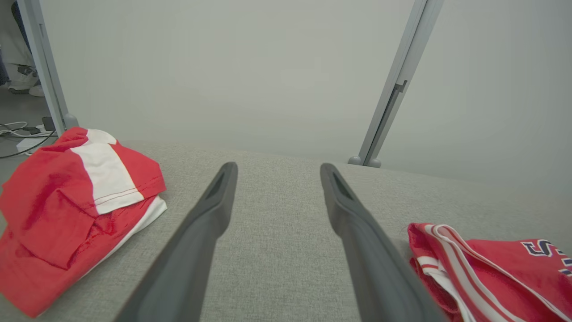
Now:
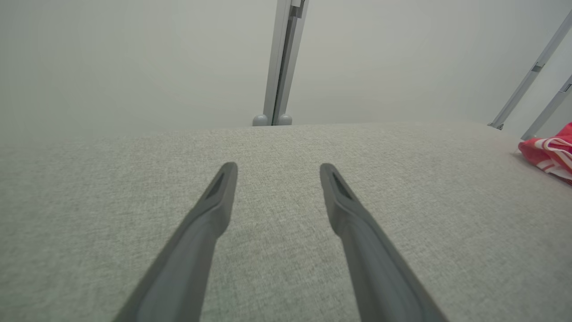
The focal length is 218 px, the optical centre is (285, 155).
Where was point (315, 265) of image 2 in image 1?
[396, 231]
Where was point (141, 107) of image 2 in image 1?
[281, 136]
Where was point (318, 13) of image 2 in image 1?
[417, 90]
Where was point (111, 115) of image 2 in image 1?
[263, 138]
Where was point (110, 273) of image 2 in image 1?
[313, 207]
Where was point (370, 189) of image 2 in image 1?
[433, 213]
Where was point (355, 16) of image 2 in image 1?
[449, 94]
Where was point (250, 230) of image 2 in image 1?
[366, 210]
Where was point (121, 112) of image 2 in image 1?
[269, 137]
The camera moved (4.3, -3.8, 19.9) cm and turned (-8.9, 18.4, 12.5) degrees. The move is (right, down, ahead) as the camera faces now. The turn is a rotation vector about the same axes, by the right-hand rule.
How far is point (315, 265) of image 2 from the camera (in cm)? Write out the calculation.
In image 1: (396, 231)
Lens distortion: small
With the camera's turn undone = (396, 231) rotated by (8.9, -18.4, -12.5) degrees = (324, 174)
Shift in y = 174 - 265 = -91 px
Pixels from centre = 174 - 155 = 19 px
Depth = (focal length · move down - pixels from centre · move ahead) / shift = (218 · (-3.8) - 19 · 19.9) / (-91) = (-828.4 - 378.1) / (-91) = -1206.5 / (-91) = 13.3 cm
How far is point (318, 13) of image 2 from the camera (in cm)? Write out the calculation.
In image 1: (417, 90)
Lens distortion: small
With the camera's turn undone = (417, 90) rotated by (8.9, -18.4, -12.5) degrees = (321, 43)
Shift in y = 43 - 13 = 30 px
Pixels from centre = 43 - 155 = -112 px
Depth = (focal length · move down - pixels from centre · move ahead) / shift = (218 · (-3.8) - (-112) · 19.9) / 30 = (-828.4 - (-2228.8)) / 30 = 1400.4 / 30 = 46.7 cm
